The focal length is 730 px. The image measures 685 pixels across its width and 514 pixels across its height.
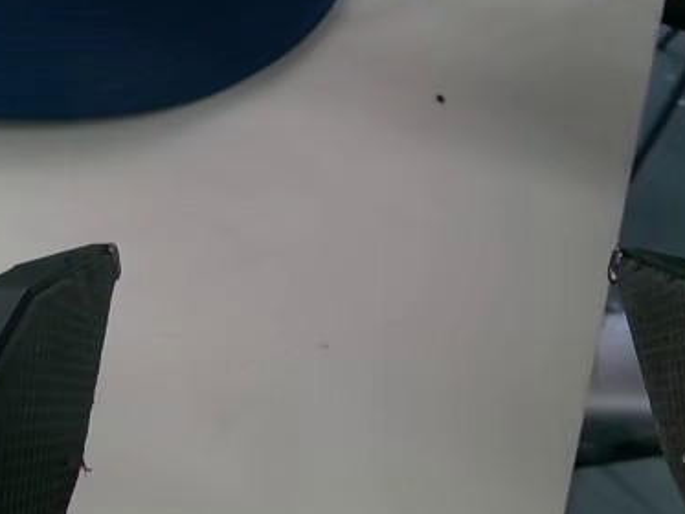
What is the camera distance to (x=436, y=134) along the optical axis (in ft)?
1.17

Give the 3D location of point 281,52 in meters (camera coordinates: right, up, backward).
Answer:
(-0.031, 0.103, -0.359)

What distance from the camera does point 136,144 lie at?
31.3cm

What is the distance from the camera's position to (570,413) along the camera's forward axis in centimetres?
29.0

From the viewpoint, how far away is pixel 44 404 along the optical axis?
7.4 cm

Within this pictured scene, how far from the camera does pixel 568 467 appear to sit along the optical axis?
0.28 m

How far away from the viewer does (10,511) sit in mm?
67

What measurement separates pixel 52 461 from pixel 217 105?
27.7 centimetres

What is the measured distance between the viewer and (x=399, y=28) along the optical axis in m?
0.39

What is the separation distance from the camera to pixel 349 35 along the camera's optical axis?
0.38 m

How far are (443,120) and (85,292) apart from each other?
296mm

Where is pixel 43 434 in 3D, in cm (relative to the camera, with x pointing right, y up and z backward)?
(-3.1, -1.8, -7.3)

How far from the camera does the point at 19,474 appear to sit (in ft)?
0.22

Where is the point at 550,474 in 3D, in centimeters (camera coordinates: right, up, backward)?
(7.5, -8.0, -27.4)

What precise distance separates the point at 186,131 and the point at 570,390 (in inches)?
7.72
